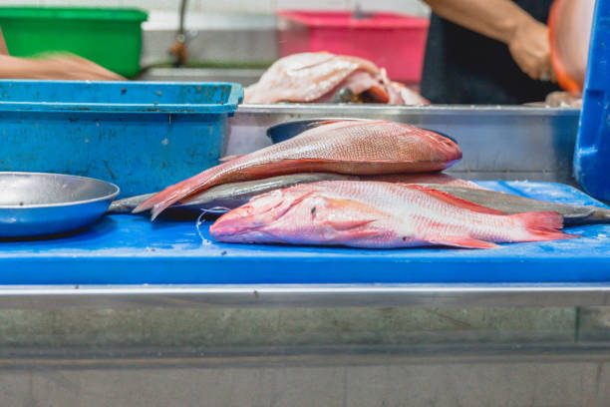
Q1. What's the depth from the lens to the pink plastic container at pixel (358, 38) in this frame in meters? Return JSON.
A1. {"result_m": 2.63}

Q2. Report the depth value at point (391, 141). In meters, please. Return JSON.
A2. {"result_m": 1.26}

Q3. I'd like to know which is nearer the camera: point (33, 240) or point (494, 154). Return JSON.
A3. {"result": "point (33, 240)"}

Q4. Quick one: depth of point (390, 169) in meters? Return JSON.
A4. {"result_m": 1.25}

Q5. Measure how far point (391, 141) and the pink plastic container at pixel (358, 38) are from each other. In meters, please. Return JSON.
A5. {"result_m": 1.41}

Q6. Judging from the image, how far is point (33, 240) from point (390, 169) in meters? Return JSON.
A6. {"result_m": 0.43}

